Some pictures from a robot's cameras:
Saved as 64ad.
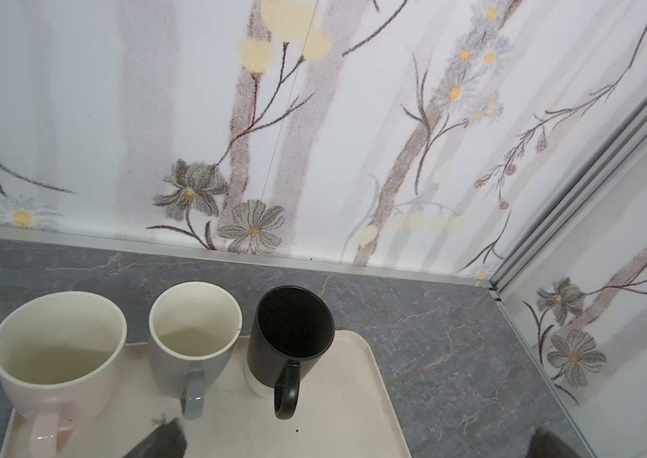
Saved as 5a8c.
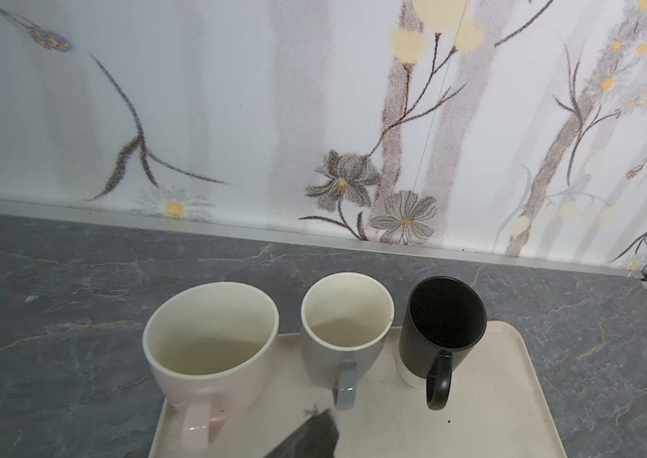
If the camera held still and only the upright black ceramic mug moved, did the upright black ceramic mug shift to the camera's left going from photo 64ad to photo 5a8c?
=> No
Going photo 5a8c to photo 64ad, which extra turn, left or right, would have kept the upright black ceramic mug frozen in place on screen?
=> Left
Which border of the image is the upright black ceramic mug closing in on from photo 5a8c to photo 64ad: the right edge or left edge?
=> Left edge
